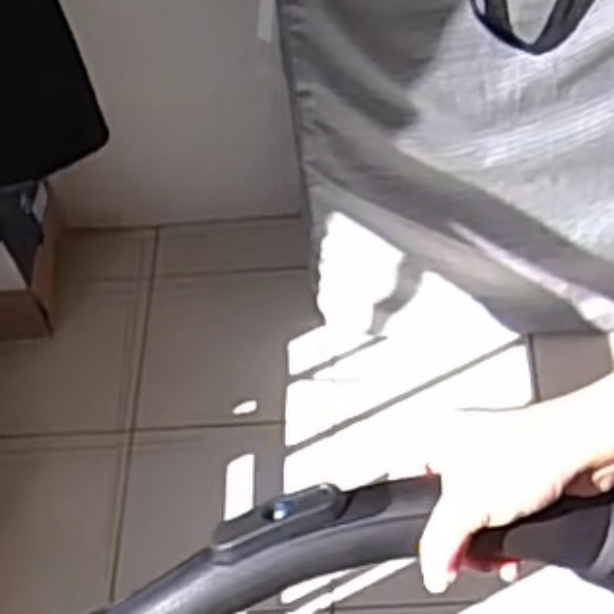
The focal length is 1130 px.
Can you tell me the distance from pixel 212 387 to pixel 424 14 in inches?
25.68

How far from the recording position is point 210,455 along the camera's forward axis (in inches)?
66.53

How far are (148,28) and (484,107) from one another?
2.320 feet

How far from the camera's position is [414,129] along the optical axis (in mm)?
1503

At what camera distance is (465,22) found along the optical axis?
1415 mm

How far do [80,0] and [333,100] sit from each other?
59.7 cm

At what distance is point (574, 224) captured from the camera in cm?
158.4

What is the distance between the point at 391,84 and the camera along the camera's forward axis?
4.850ft

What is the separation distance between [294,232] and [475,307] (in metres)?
0.36

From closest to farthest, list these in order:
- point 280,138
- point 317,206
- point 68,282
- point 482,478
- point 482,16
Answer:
1. point 482,478
2. point 482,16
3. point 317,206
4. point 68,282
5. point 280,138

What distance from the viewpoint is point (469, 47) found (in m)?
1.43

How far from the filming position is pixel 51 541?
5.347 feet

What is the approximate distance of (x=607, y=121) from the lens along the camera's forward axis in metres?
1.49

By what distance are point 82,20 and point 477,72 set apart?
0.76m

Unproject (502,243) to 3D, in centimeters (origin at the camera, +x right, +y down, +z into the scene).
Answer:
(27.9, -9.0, 161.4)

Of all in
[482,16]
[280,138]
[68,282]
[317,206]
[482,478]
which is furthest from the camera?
[280,138]

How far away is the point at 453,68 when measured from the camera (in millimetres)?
1442

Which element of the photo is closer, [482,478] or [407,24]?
[482,478]

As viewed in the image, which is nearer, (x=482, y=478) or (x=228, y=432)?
(x=482, y=478)

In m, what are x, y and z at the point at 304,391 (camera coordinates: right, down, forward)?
(-0.004, 0.130, 1.733)

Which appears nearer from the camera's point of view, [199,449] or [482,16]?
[482,16]

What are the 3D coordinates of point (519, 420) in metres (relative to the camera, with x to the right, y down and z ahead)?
(0.099, 0.053, 0.522)

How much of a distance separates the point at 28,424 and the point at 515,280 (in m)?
0.77
